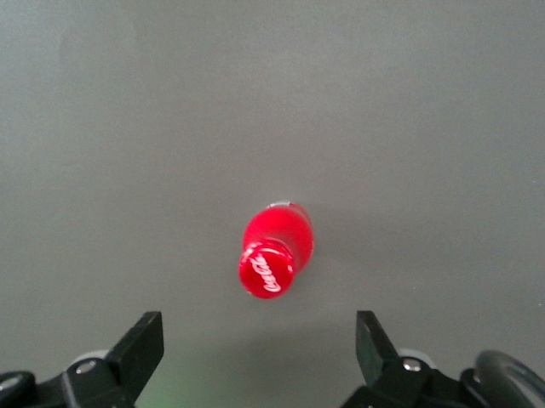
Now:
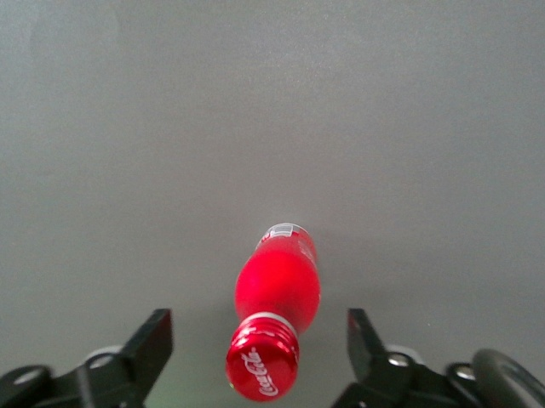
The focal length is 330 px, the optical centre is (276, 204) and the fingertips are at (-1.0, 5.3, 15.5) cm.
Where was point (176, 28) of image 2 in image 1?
[185, 34]
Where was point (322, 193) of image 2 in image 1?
[316, 173]
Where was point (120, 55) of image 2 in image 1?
[137, 59]
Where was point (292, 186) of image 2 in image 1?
[289, 168]
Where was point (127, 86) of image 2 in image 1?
[143, 85]
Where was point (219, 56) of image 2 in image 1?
[223, 57]
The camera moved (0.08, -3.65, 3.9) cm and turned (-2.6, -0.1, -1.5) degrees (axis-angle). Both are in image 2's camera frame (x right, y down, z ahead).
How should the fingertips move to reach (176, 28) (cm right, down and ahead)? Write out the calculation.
In image 1: (185, 34)
Lens distortion: small
With the camera's turn undone = (185, 34) rotated by (2.6, 0.1, 1.5) degrees = (188, 12)
Parallax in y = 12 − 28 = -16 px
Pixels from centre = 12 − 204 = -192 px
Depth = (focal length × move down − pixels from centre × move ahead) ÷ parallax = (330 × (-3.65) − (-192) × 3.9) ÷ (-16) = (-1204.5 − (-748.8)) ÷ (-16) = -455.7 ÷ (-16) = 28.5 cm
Right of the camera ≈ -8.7 cm
Down from the camera ≈ -15.5 cm
From the fingertips = (right, down, depth) − fingertips = (-8.7, -15.5, 28.5) − (-1.0, 5.3, 15.5) = (-7.7, -20.8, 13.0) cm
Would the fingertips close on that exact spot? no
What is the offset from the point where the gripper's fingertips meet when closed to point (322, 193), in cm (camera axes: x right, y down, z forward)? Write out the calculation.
In image 1: (316, 173)
Lens distortion: small
With the camera's turn undone = (316, 173) rotated by (2.6, 0.1, 1.5) degrees = (318, 159)
Parallax in y = 159 − 193 = -34 px
Pixels from centre = 159 − 204 = -45 px
Depth = (focal length × move down − pixels from centre × move ahead) ÷ parallax = (330 × (-3.65) − (-45) × 3.9) ÷ (-34) = (-1204.5 − (-175.5)) ÷ (-34) = -1029 ÷ (-34) = 30.3 cm
Right of the camera = (x − centre x) × depth ÷ focal length = (322 − 276) × 30.3 ÷ 330 = 4.2 cm
Down from the camera = (y − centre y) × depth ÷ focal length = (193 − 204) × 30.3 ÷ 330 = -1.0 cm
From the fingertips = (right, down, depth) − fingertips = (4.2, -1.0, 30.3) − (-1.0, 5.3, 15.5) = (5.2, -6.3, 14.8) cm
Would the fingertips close on that exact spot? no
